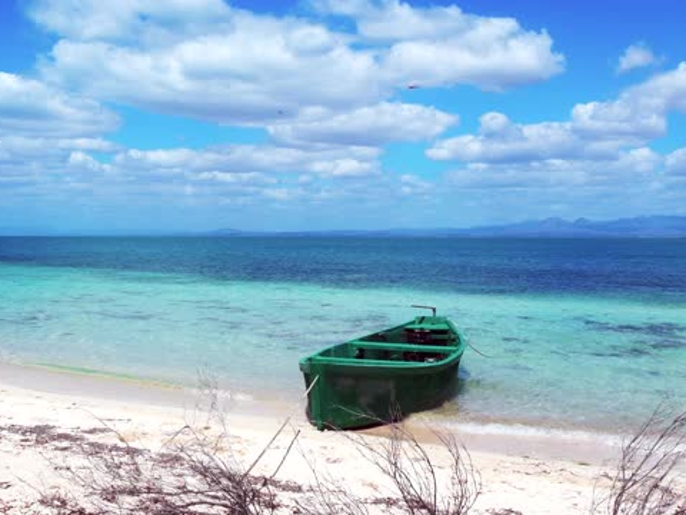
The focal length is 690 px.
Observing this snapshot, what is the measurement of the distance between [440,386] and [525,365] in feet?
15.1

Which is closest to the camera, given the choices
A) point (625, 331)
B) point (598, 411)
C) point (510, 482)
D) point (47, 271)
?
point (510, 482)

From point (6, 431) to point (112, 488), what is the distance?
443cm

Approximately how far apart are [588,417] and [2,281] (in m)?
33.4

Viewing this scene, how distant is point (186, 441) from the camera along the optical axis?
28.7 ft

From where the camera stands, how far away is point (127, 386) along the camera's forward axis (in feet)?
42.6

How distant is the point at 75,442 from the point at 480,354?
10973 millimetres

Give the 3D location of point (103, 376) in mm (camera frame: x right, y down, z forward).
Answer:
(-4868, 2430, 13753)

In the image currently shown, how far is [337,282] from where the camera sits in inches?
1532

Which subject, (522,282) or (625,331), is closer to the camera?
(625,331)

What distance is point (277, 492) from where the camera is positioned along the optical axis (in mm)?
6571

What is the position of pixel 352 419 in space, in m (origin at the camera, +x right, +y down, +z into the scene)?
(0.13, 2.34, 9.96)

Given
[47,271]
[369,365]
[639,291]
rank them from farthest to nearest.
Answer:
[47,271], [639,291], [369,365]

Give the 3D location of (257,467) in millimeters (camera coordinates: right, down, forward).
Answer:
(-975, 2397, 7848)

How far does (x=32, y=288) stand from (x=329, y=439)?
2709cm

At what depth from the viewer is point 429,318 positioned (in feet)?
55.9

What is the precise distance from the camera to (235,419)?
10787 millimetres

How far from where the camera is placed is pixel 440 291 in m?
34.7

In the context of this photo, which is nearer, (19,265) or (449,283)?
(449,283)

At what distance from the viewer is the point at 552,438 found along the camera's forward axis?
1049 cm

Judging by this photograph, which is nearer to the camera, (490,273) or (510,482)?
(510,482)

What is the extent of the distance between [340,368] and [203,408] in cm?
307

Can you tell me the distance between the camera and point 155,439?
878cm
